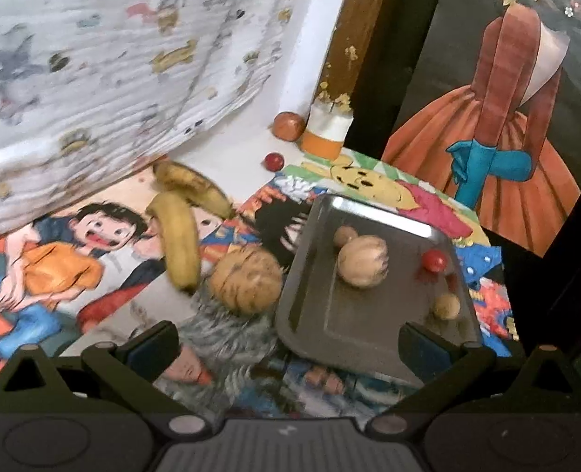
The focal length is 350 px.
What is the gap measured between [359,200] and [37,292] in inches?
16.71

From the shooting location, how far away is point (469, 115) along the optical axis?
0.798m

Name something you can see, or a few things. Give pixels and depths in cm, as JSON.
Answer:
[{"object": "red tomato", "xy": [433, 261], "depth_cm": 40.0}, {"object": "orange-and-white jar", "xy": [328, 130], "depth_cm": 62.8}, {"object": "apple", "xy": [288, 126], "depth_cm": 68.0}, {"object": "small brown fruit", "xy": [446, 306], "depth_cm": 32.5}, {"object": "metal tray", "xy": [331, 328], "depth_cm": 28.9}, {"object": "striped round melon", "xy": [362, 261], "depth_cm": 32.7}]

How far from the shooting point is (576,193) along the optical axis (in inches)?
29.53

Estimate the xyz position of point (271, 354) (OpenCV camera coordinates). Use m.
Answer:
(-0.014, 0.088, 0.246)

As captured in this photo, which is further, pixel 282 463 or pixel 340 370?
pixel 340 370

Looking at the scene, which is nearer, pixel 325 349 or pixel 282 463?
pixel 282 463

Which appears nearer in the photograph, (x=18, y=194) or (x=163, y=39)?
(x=18, y=194)

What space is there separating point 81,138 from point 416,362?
304mm

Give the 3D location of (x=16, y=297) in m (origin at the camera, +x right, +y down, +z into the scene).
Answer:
(-0.211, 0.047, 0.201)

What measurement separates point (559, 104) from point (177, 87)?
941 mm

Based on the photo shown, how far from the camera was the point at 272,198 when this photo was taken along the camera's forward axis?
0.465 m

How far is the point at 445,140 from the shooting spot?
851mm

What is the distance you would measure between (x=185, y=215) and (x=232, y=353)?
5.12 inches

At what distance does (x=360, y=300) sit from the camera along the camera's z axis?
1.089ft

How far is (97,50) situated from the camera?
8.92 inches

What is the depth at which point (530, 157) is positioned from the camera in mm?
772

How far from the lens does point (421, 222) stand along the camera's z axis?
0.495m
